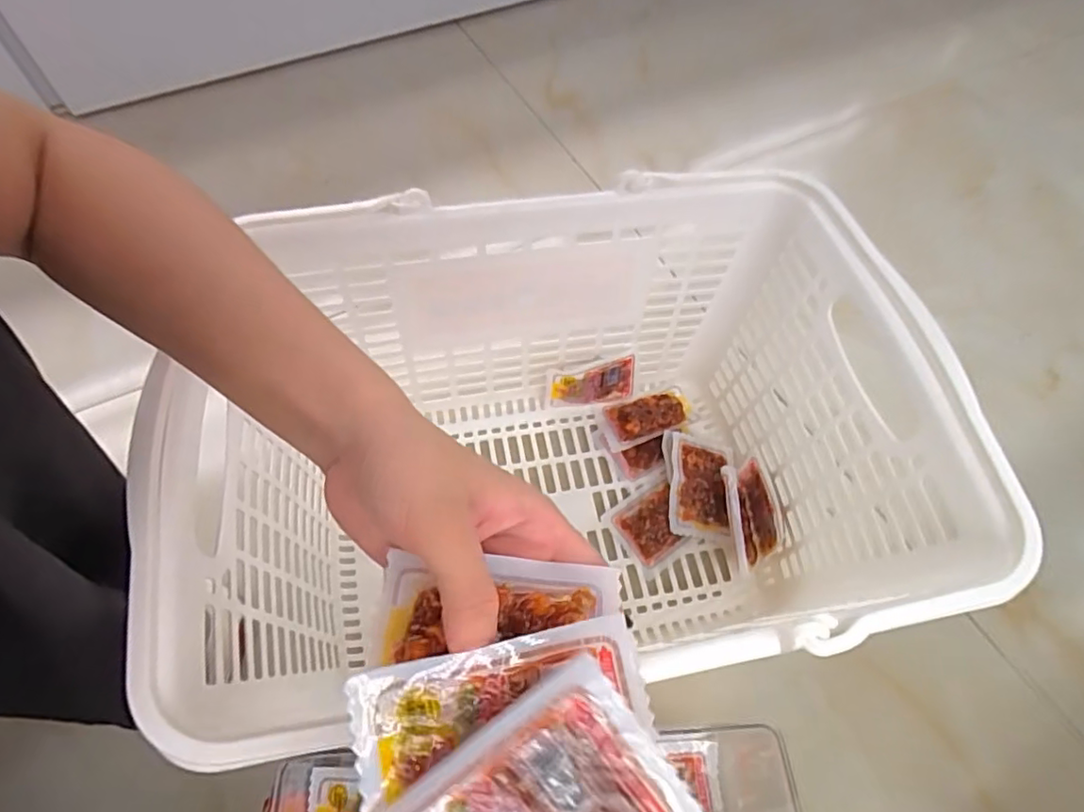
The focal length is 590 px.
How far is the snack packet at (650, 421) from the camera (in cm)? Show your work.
Edges: (602, 431), (689, 407)
Physical size: about 8.5 cm
Size in pixels = sqrt((689 - 602)^2 + (431 - 407)^2) = 90 px
Distance = focal length * physical size / size in pixels = 590 * 8.5 / 90 = 55.7 cm
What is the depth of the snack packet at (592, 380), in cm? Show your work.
Edges: (549, 397), (634, 374)
Physical size: about 8.3 cm
Size in pixels = sqrt((634 - 549)^2 + (397 - 374)^2) = 88 px
Distance = focal length * physical size / size in pixels = 590 * 8.3 / 88 = 55.6 cm
